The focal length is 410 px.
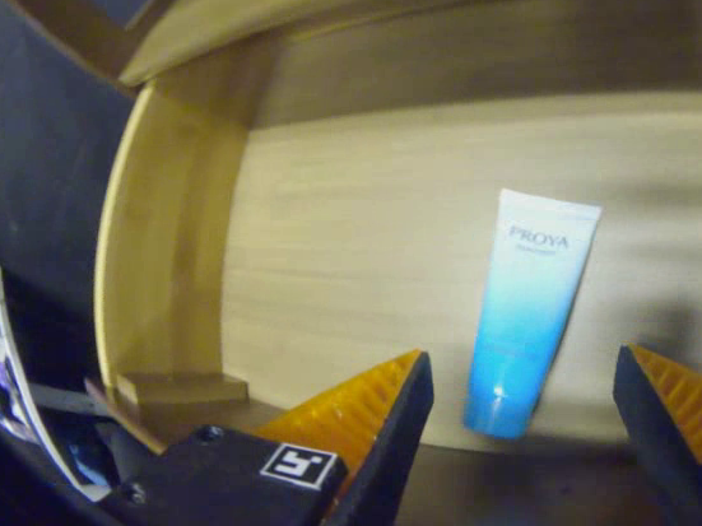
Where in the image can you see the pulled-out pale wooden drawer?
(171, 241)

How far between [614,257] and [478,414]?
11.8cm

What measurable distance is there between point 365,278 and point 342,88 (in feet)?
0.51

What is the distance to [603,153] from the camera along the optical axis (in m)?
0.17

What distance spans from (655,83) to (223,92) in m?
0.30

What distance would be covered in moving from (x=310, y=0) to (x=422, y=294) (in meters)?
0.18

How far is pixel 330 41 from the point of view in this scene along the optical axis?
291mm

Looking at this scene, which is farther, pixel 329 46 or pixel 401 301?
pixel 329 46

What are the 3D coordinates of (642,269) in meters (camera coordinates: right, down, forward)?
(0.136, 0.008, 0.160)

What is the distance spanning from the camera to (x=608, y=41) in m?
0.17

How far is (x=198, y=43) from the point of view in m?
0.18

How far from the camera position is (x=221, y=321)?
320 mm

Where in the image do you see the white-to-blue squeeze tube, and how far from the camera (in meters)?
(528, 317), 0.186 meters

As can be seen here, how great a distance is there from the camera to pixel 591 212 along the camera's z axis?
6.86 inches

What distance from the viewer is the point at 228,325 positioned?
31.4cm

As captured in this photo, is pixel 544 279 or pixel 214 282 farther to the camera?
pixel 214 282

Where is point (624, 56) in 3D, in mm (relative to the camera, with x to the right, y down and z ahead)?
(146, -135, 164)

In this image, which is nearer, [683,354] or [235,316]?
[683,354]

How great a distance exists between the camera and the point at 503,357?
19.0 centimetres
